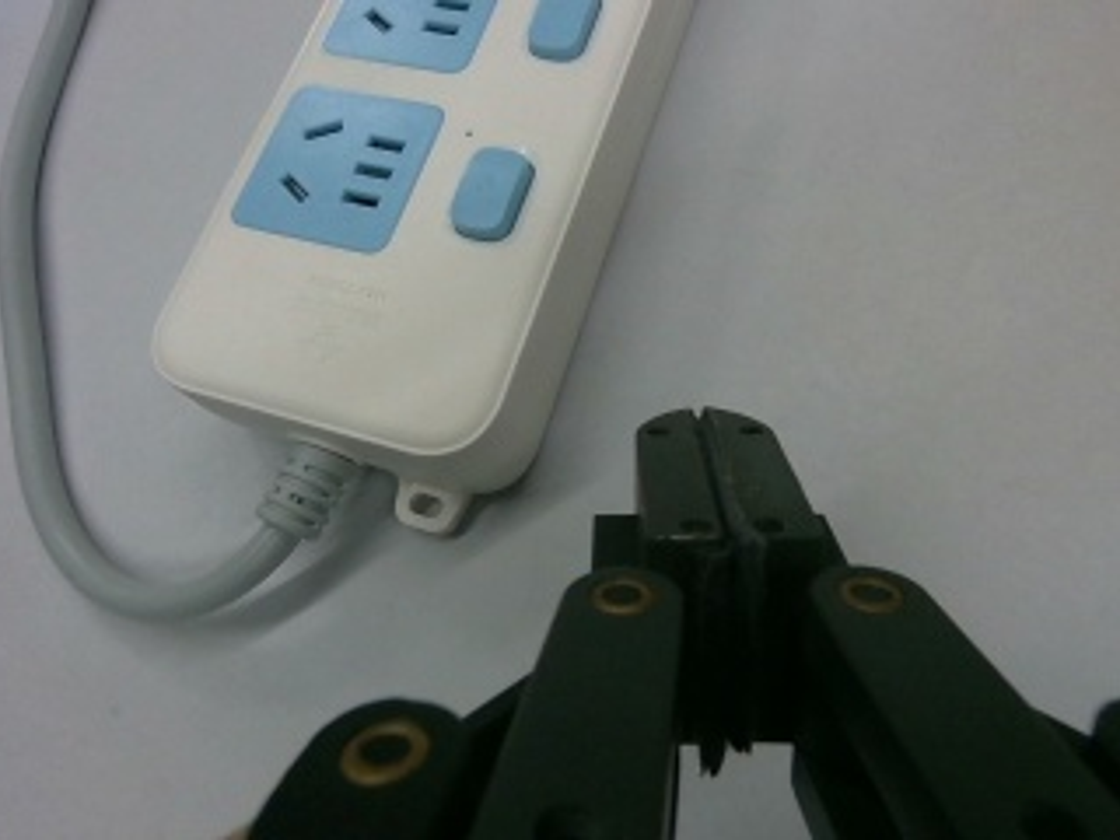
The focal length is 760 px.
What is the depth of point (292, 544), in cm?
13.8
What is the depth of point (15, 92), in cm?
20.4
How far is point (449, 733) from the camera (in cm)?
5.8
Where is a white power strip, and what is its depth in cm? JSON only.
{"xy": [372, 320], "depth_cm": 13.4}
